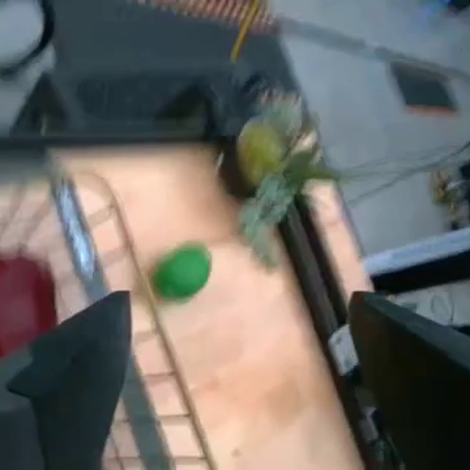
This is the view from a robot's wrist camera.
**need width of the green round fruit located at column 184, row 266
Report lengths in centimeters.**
That'd be about 6.0 cm.

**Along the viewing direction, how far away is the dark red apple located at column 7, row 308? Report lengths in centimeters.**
Estimated at 27.2 cm.

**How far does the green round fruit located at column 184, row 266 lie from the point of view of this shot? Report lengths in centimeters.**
It's roughly 39.6 cm from the lens.

